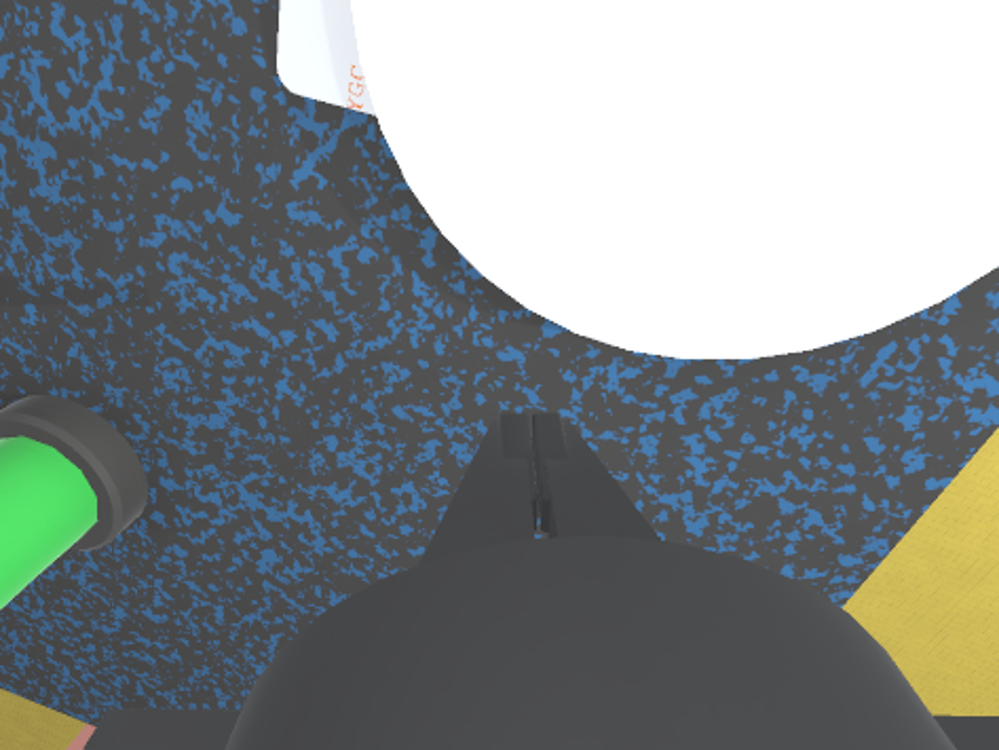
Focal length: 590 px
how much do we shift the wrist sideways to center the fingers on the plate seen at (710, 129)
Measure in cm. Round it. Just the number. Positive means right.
6
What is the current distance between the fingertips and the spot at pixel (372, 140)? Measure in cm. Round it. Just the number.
13
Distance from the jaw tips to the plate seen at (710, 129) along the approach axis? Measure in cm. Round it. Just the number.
7
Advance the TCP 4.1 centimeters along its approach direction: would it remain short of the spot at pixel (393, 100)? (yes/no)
Yes
